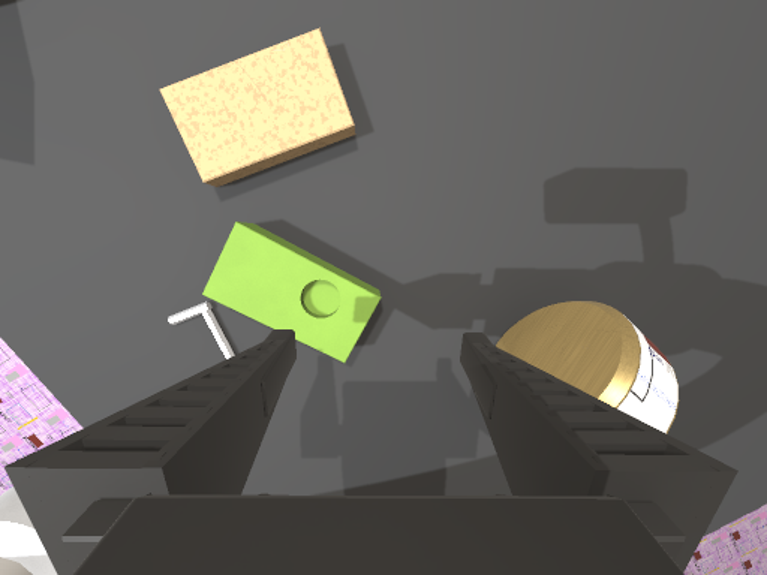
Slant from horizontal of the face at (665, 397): 27°
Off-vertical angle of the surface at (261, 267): 90°
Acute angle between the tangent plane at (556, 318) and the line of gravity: 0°
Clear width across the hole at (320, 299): 22 millimeters
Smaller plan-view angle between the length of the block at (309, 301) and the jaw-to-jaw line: 27°
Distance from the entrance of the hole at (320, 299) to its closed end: 6 millimeters
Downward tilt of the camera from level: 79°
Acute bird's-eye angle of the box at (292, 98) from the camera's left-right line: 20°
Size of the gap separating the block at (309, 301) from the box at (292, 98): 26 millimeters
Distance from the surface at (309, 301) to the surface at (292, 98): 107 millimeters
